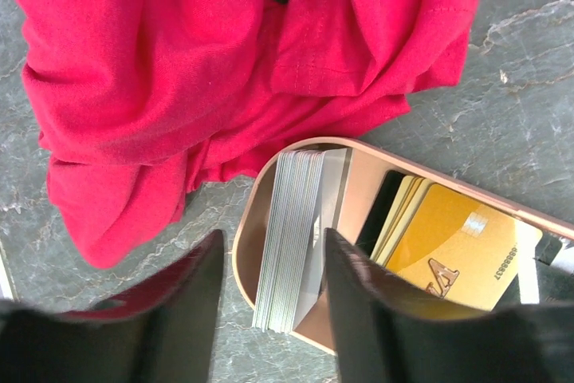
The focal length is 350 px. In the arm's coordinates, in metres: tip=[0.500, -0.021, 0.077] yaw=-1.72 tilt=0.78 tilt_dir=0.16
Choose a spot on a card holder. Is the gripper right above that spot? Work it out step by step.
Card holder: pixel (360, 203)
Where the gripper would land: (273, 235)
Gap right in the picture ≈ 0.033 m
Gap up in the picture ≈ 0.006 m
Picture right, in the arm's axes = (cos(yaw), sin(yaw)) = (cos(-1.72), sin(-1.72)) = (-0.149, -0.989)
Picture up, in the arm's axes = (-sin(yaw), cos(yaw)) = (0.989, -0.149)
Move = gap right × picture right + gap up × picture up = 0.033 × (-0.149, -0.989) + 0.006 × (0.989, -0.149) = (0.001, -0.034) m
New position = tip + move = (0.500, -0.021) + (0.001, -0.034) = (0.501, -0.055) m
Distance to move = √(0.001² + (-0.034)²) = 0.034 m
Lined up (within 0.02 m)? 0.034 ≥ 0.02, so no
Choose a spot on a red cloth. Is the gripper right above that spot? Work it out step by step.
Red cloth: pixel (177, 85)
Where the gripper would land: (273, 235)
Gap right in the picture ≈ -0.029 m
Gap up in the picture ≈ 0.061 m
Picture right, in the arm's axes = (cos(yaw), sin(yaw)) = (cos(-1.72), sin(-1.72)) = (-0.149, -0.989)
Picture up, in the arm's axes = (-sin(yaw), cos(yaw)) = (0.989, -0.149)
Move = gap right × picture right + gap up × picture up = -0.029 × (-0.149, -0.989) + 0.061 × (0.989, -0.149) = (0.065, 0.020) m
New position = tip + move = (0.500, -0.021) + (0.065, 0.020) = (0.565, -0.001) m
Distance to move = √(0.065² + 0.020²) = 0.068 m
Lined up (within 0.02 m)? 0.068 ≥ 0.02, so no
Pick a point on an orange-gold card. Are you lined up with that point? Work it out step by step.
Orange-gold card: pixel (461, 246)
Where the gripper would land: (273, 235)
Gap right in the picture ≈ 0.084 m
Gap up in the picture ≈ -0.011 m
Picture right, in the arm's axes = (cos(yaw), sin(yaw)) = (cos(-1.72), sin(-1.72)) = (-0.149, -0.989)
Picture up, in the arm's axes = (-sin(yaw), cos(yaw)) = (0.989, -0.149)
Move = gap right × picture right + gap up × picture up = 0.084 × (-0.149, -0.989) + (-0.011) × (0.989, -0.149) = (-0.023, -0.081) m
New position = tip + move = (0.500, -0.021) + (-0.023, -0.081) = (0.477, -0.102) m
Distance to move = √((-0.023)² + (-0.081)²) = 0.084 m
Lined up (within 0.02 m)? 0.084 ≥ 0.02, so no
